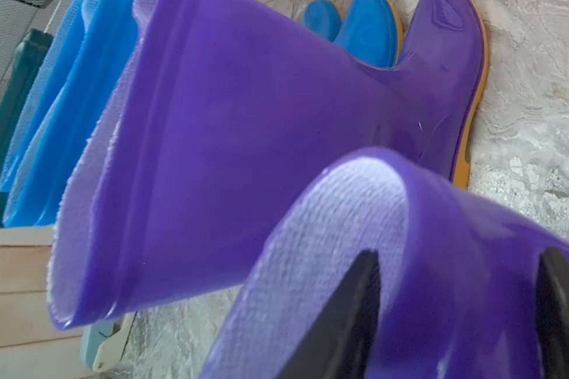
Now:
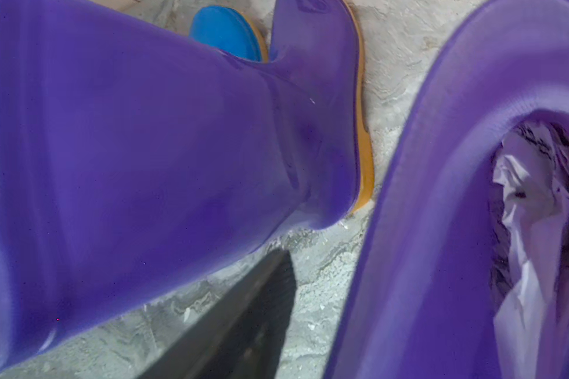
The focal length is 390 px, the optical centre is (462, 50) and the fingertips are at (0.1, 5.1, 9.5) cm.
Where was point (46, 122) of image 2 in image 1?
[170, 106]
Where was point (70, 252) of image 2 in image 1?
[149, 234]
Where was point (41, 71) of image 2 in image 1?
[180, 57]
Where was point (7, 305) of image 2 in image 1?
[84, 273]
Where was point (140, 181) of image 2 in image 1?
[229, 177]
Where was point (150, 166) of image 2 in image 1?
[243, 163]
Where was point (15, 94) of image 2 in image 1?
[154, 76]
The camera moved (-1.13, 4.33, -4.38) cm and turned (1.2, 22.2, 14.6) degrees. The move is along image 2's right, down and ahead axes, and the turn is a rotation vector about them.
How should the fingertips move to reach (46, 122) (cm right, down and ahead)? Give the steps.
Same point in image 1: (170, 106)
Lens distortion: small
With the camera's turn undone = (170, 106) rotated by (-1.2, -22.2, -14.6) degrees = (-142, 284)
Parallax in x = -142 - 46 = -188 px
Pixels from centre = -142 - 462 = -604 px
Depth = (focal length · move right - pixels from centre · move ahead) / parallax = (390 · (-1.13) - (-604) · (-4.38)) / (-188) = (-440.7 - 2645.52) / (-188) = -3086.22 / (-188) = 16.4 cm
Right of the camera = (x - centre x) · depth / focal length = (46 - 462) · 16.4 / 390 = -17.5 cm
Down from the camera = (y - centre y) · depth / focal length = (122 - 50) · 16.4 / 390 = 3.0 cm
From the fingertips = (right, down, depth) - fingertips = (-17.5, 3.0, 16.4) - (0.1, 5.1, 9.5) = (-17.6, -2.1, 6.9) cm
Is that point where the fingertips would close? no
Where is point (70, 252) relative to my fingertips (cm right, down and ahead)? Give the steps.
Same point in image 1: (149, 234)
Lens distortion: small
With the camera's turn undone = (149, 234) rotated by (-1.2, -22.2, -14.6) degrees = (-132, 490)
Parallax in y = 490 - 252 = 238 px
Pixels from centre = 490 - 50 = 440 px
Depth = (focal length · move down - pixels from centre · move ahead) / parallax = (390 · 4.33 - 440 · (-4.38)) / 238 = (1688.7 - (-1927.2)) / 238 = 3615.9 / 238 = 15.2 cm
Right of the camera ≈ -15.3 cm
Down from the camera ≈ 7.4 cm
From the fingertips = (right, down, depth) - fingertips = (-15.3, 7.4, 15.2) - (0.1, 5.1, 9.5) = (-15.4, 2.3, 5.7) cm
Is that point where the fingertips would close? no
